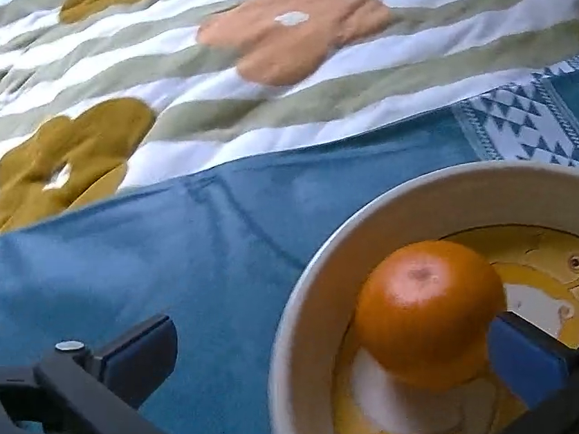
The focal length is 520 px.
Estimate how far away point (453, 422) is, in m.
0.189
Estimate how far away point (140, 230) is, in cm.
27.8
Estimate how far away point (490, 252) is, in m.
0.236
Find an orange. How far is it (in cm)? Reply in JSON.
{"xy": [427, 305], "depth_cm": 17.9}
